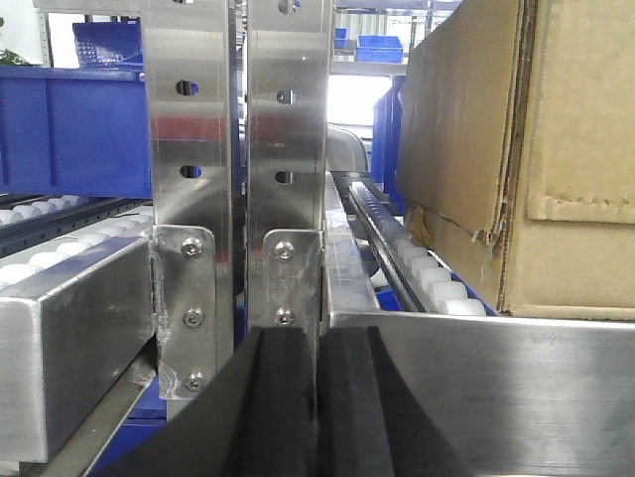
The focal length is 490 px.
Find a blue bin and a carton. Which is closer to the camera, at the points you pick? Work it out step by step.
Blue bin: pixel (73, 124), depth: about 74.5 cm
Carton: pixel (517, 171), depth: about 24.9 cm
Depths: 24.9 < 74.5
Answer: carton
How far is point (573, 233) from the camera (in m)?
0.244
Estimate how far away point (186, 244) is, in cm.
30.9
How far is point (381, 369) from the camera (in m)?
0.091
